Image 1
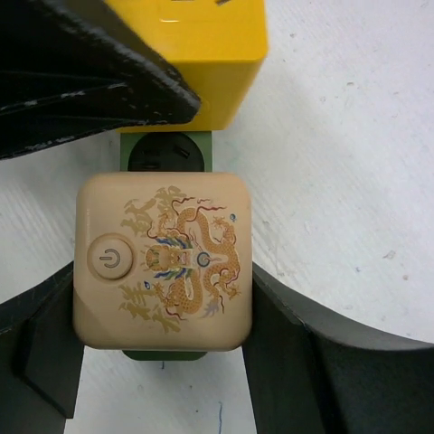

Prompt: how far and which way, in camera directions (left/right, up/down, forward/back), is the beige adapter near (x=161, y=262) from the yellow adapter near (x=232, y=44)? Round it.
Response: left by 0.02 m / down by 0.07 m / back by 0.00 m

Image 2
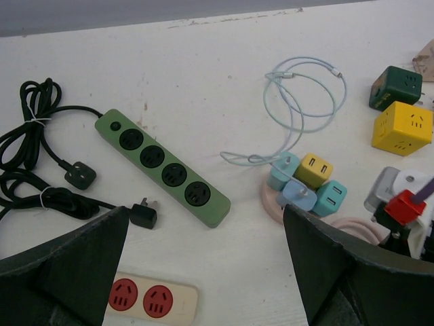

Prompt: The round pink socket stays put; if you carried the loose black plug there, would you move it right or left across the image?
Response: right

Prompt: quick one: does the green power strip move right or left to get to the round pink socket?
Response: right

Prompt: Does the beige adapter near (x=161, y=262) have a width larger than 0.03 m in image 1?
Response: yes

